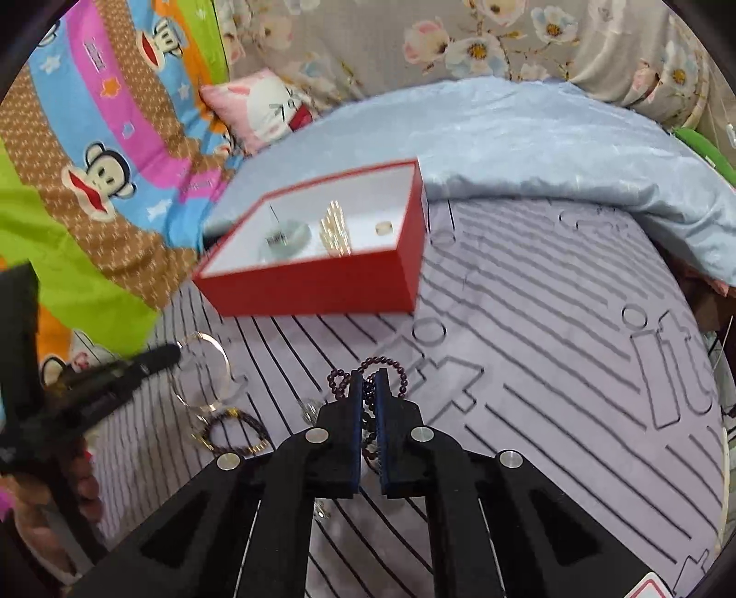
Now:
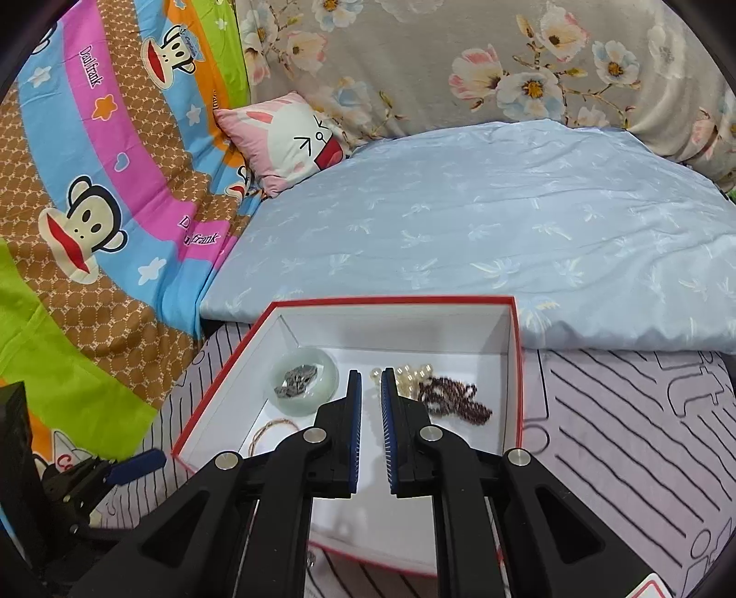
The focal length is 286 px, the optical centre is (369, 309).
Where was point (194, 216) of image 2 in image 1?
[190, 170]
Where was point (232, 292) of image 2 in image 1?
[229, 209]
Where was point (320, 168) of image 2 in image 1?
[292, 130]
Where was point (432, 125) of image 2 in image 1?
[388, 88]
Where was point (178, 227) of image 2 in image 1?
[178, 176]
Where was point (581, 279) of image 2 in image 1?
[478, 157]
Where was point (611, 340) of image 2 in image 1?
[500, 186]
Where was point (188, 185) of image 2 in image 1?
[182, 147]
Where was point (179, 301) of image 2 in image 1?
[184, 226]
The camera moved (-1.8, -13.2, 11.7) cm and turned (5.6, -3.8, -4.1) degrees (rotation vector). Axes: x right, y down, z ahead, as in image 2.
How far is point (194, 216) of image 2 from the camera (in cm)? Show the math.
Match in image 1: (190, 170)
Lens distortion: too large to triangulate
Depth ~ 51.6 cm
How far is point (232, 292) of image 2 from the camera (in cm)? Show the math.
Match in image 1: (229, 209)
Lens distortion: too large to triangulate
Depth ~ 37.9 cm
